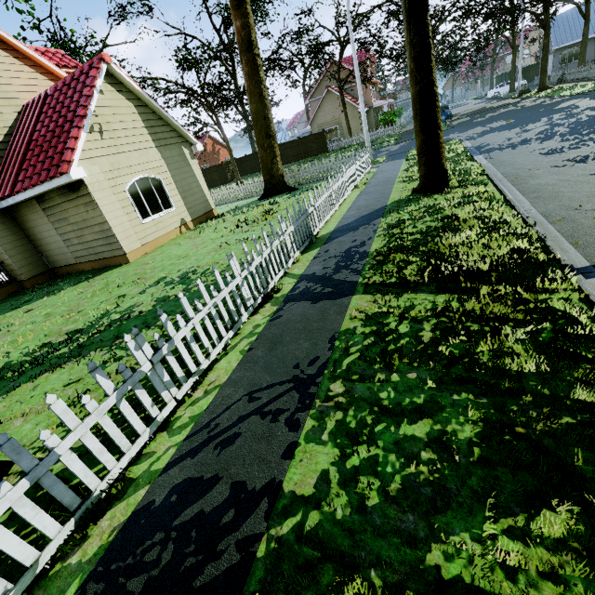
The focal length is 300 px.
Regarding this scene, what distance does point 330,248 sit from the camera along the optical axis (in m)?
6.86

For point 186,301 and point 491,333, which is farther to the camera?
point 186,301

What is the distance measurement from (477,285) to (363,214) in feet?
16.6

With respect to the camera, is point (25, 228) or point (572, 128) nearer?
point (572, 128)

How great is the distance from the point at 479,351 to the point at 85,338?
263 inches

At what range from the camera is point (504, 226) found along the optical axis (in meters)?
5.55

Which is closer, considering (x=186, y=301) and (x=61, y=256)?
(x=186, y=301)

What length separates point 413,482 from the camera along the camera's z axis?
2193mm

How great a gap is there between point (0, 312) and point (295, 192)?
1261 centimetres

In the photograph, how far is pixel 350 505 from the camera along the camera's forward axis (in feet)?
7.09

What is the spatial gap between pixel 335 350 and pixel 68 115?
12540 millimetres

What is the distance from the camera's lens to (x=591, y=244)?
4387 mm

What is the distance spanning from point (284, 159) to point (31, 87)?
87.7 ft

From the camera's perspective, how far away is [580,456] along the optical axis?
6.72 ft

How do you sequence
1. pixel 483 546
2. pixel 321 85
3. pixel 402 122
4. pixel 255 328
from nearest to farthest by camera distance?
pixel 483 546
pixel 255 328
pixel 321 85
pixel 402 122

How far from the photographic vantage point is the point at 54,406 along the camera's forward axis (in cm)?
243

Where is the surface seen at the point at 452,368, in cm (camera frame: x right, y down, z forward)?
(156, 72, 301)

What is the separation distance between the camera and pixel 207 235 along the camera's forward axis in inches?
452

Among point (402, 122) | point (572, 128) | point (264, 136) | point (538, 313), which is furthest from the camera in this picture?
point (402, 122)

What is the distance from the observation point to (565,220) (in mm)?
5219

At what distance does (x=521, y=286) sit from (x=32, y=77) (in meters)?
19.4

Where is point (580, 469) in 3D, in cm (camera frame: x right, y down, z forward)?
(184, 112, 193)

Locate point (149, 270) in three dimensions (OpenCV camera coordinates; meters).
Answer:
(-4.66, -0.86, 9.35)
